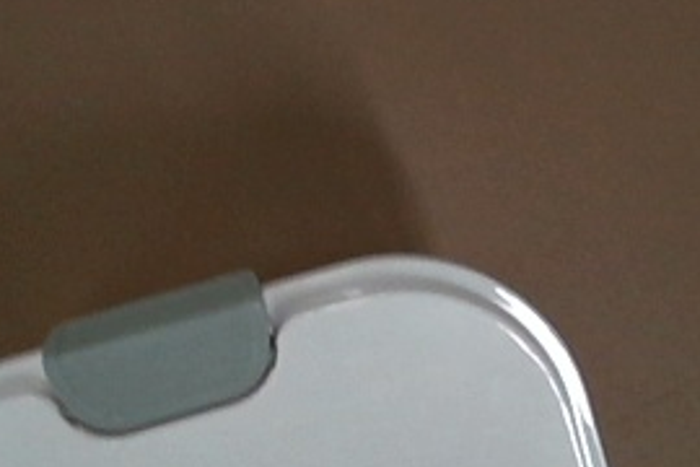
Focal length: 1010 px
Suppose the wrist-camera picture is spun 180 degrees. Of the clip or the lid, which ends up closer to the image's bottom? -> The clip.
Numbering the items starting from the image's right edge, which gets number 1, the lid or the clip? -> The lid.
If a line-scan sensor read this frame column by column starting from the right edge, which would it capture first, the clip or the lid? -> The lid.
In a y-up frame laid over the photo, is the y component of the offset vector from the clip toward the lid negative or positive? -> Negative.
